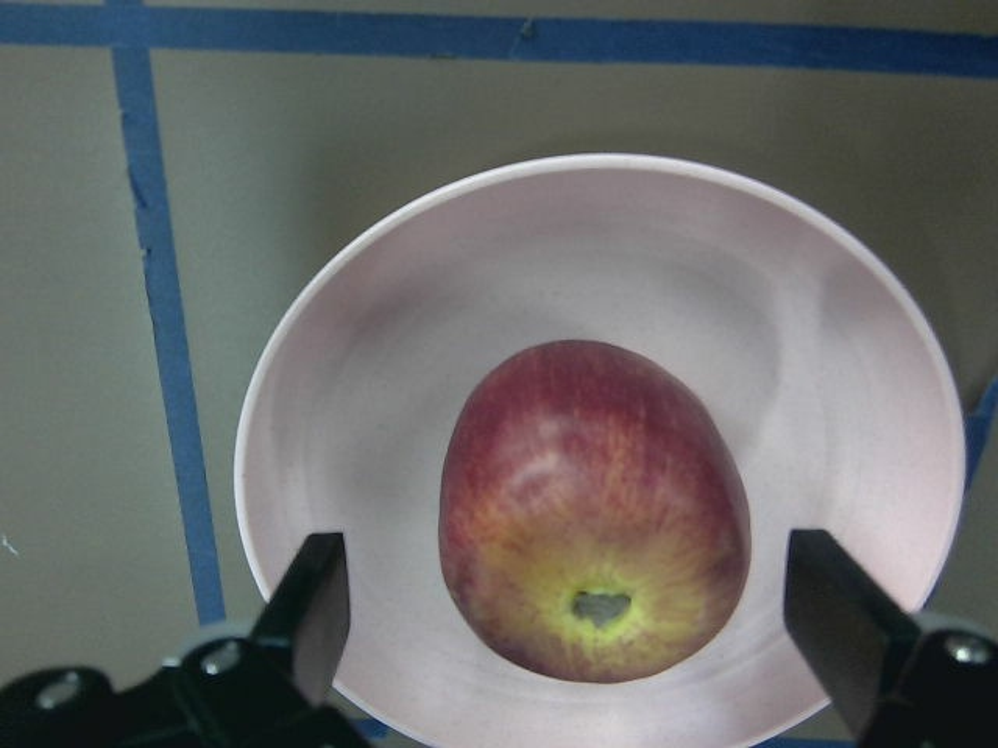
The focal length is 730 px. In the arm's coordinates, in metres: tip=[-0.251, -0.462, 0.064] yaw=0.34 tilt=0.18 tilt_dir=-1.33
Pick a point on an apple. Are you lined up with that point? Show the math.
Apple: at (594, 507)
Spot straight below the gripper: (564, 548)
Gap right in the image ≈ 0.006 m
Gap up in the image ≈ 0.017 m
Image right, in the arm's axes = (cos(yaw), sin(yaw)) = (cos(0.34), sin(0.34)) = (0.943, 0.333)
Image up, in the arm's axes = (-sin(yaw), cos(yaw)) = (-0.333, 0.943)
Move = gap right × image right + gap up × image up = 0.006 × (0.943, 0.333) + 0.017 × (-0.333, 0.943) = (0.000, 0.018) m
New position = tip + move = (-0.251, -0.462) + (0.000, 0.018) = (-0.251, -0.444) m
Length of the move = √(0.000² + 0.018²) = 0.018 m
Lined up (within 0.02 m)? 0.018 < 0.02, so yes
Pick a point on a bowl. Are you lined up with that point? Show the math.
Bowl: at (683, 264)
Spot straight below the gripper: (564, 548)
Gap right in the image ≈ 0.033 m
Gap up in the image ≈ 0.050 m
Image right, in the arm's axes = (cos(yaw), sin(yaw)) = (cos(0.34), sin(0.34)) = (0.943, 0.333)
Image up, in the arm's axes = (-sin(yaw), cos(yaw)) = (-0.333, 0.943)
Move = gap right × image right + gap up × image up = 0.033 × (0.943, 0.333) + 0.050 × (-0.333, 0.943) = (0.014, 0.058) m
New position = tip + move = (-0.251, -0.462) + (0.014, 0.058) = (-0.237, -0.404) m
Length of the move = √(0.014² + 0.058²) = 0.060 m
Lined up (within 0.02 m)? 0.060 ≥ 0.02, so no
